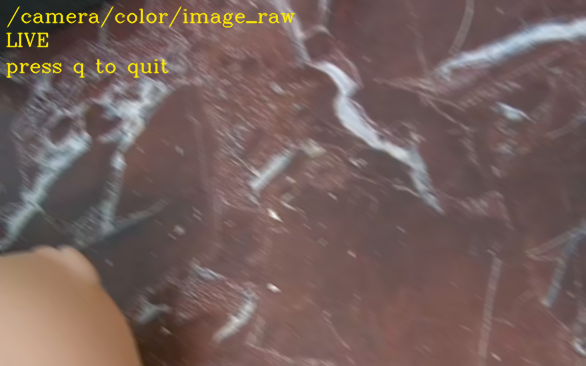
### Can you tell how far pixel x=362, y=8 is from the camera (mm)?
284 mm

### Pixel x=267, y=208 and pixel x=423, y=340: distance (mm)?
112 mm

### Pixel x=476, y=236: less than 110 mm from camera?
no

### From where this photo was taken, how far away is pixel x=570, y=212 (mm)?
214 mm

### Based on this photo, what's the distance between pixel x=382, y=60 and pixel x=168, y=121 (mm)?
147 mm

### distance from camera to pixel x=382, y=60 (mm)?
270 mm

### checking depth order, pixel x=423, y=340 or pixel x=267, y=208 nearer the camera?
pixel x=423, y=340

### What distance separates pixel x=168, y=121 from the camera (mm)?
314 mm

